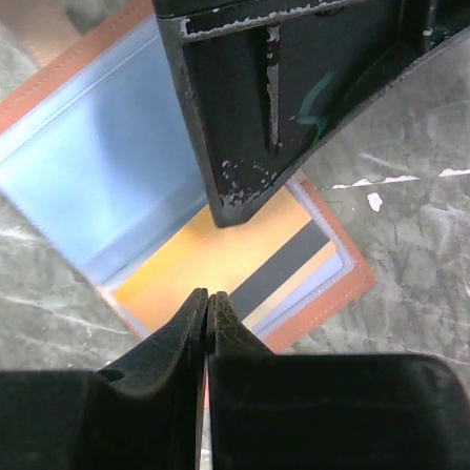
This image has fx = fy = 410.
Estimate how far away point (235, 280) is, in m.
0.182
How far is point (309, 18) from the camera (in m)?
0.092
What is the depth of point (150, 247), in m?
0.174
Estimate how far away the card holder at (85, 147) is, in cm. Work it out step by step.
Real size ≈ 16.1 cm
Edges: (47, 65), (293, 342)
Apparent size = √((293 - 47)² + (342 - 65)²) = 370 px
Depth = focal length · real size / apparent size = 410 · 16.1 / 370 = 17.8 cm
